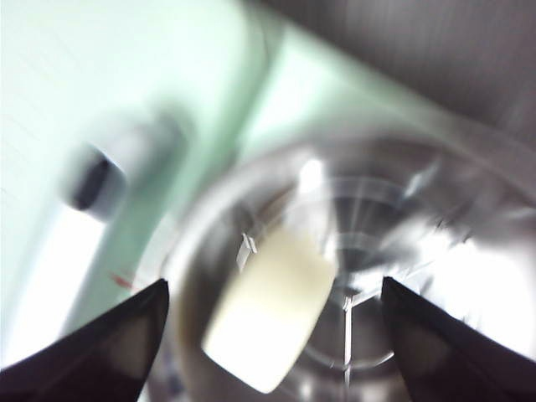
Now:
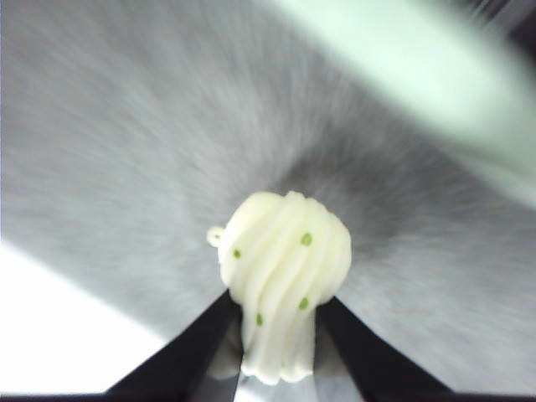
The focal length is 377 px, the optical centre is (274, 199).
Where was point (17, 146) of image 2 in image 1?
out of view
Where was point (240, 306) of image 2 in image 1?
on the gripper
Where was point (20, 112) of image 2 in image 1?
out of view
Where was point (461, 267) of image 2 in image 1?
out of view
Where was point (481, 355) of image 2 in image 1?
out of view
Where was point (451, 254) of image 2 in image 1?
out of view
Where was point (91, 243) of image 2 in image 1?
out of view
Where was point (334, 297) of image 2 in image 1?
on the gripper
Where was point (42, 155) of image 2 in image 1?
out of view
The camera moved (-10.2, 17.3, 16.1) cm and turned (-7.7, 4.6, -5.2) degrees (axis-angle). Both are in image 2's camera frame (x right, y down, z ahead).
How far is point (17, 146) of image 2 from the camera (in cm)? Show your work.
Match in image 1: out of view, so can't triangulate
Estimated depth ≈ 16.2 cm
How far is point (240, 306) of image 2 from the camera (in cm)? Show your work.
Match in image 1: it moves with the camera, so can't triangulate
Estimated depth ≈ 10.3 cm
